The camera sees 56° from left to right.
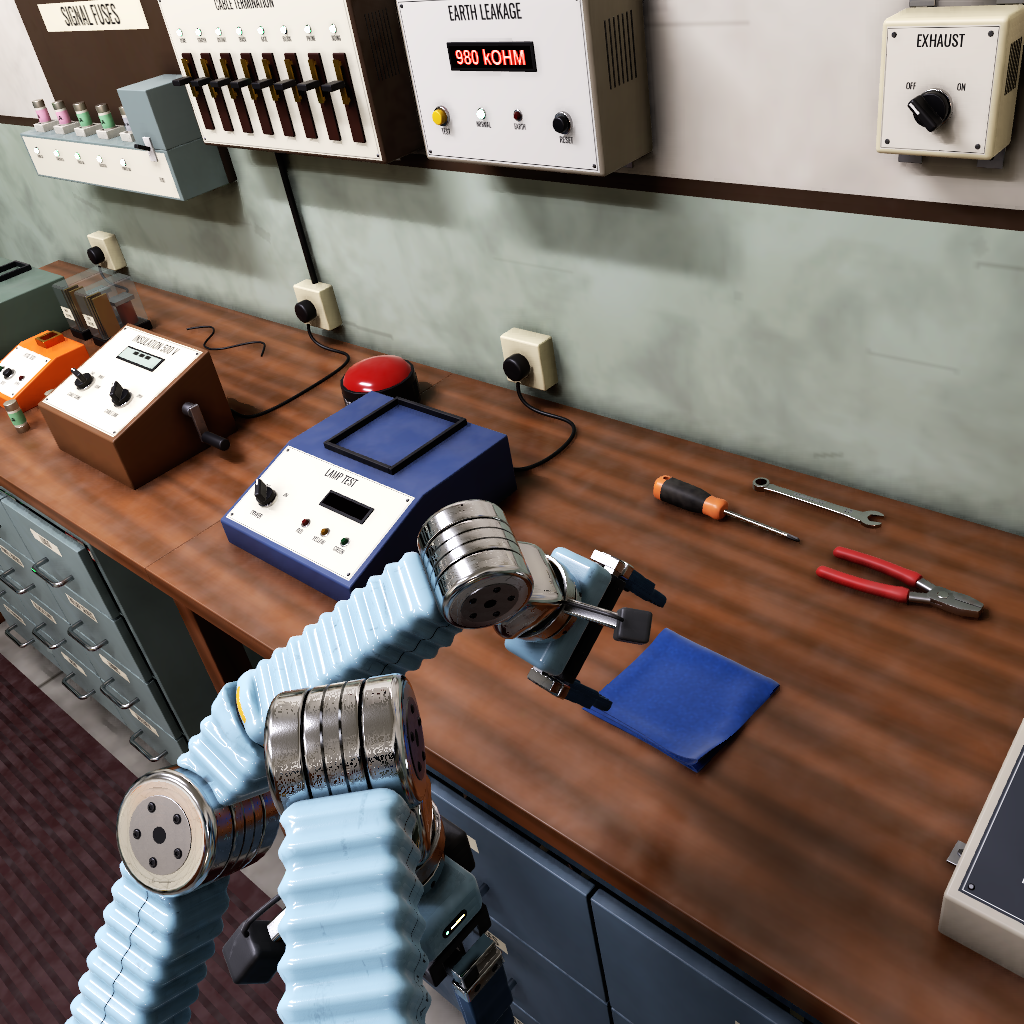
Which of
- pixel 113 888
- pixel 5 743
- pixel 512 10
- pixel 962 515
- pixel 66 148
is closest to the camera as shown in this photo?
pixel 113 888

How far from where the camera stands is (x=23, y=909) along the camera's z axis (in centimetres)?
189.3

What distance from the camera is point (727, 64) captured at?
3.441 feet

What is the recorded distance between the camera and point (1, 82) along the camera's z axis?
7.426 feet

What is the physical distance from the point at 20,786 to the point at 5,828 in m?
0.12

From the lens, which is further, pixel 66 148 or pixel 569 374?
pixel 66 148

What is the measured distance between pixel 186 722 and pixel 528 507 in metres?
0.93

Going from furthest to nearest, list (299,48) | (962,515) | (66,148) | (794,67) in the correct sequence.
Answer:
(66,148) → (299,48) → (962,515) → (794,67)

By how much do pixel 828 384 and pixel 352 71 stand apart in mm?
768

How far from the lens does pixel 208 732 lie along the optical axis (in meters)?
0.74

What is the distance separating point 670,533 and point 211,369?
2.615 feet

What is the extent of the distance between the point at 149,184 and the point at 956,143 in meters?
1.44

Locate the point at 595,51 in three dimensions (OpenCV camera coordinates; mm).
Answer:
(90, -495, 1040)

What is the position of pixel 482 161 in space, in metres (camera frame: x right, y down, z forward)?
(-0.037, -0.444, 1.227)

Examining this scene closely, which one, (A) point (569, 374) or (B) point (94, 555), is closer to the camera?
(A) point (569, 374)

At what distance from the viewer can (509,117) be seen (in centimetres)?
116.0

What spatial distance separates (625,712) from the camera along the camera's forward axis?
0.97 metres

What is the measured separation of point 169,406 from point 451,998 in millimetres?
1014

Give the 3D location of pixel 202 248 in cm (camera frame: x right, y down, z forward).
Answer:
(-65.1, -55.4, 203.6)

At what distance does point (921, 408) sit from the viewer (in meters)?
1.11

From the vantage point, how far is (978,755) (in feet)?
2.87

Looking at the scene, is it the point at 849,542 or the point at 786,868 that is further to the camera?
the point at 849,542

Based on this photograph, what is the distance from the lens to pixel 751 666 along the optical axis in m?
1.01
